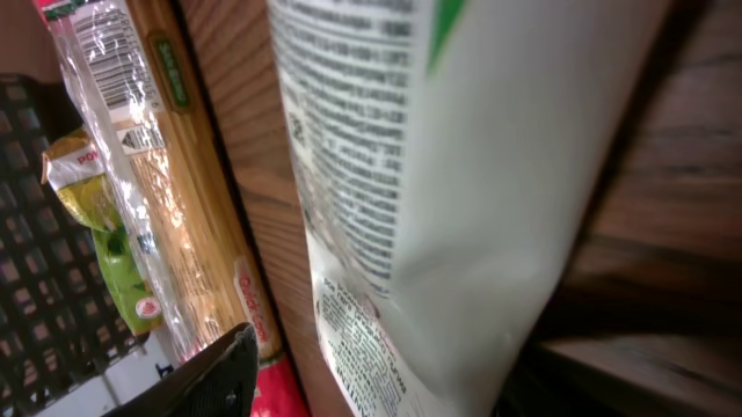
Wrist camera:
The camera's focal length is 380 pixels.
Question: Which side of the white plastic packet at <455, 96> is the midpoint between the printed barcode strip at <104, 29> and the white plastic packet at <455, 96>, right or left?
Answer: left

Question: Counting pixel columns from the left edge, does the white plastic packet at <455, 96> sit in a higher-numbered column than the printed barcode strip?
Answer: yes

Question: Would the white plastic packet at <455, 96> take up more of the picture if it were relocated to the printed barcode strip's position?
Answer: no

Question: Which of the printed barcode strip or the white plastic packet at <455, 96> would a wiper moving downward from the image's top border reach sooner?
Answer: the printed barcode strip

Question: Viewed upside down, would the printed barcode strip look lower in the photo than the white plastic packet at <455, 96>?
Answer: yes

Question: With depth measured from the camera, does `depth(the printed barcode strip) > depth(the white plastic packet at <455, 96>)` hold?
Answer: yes

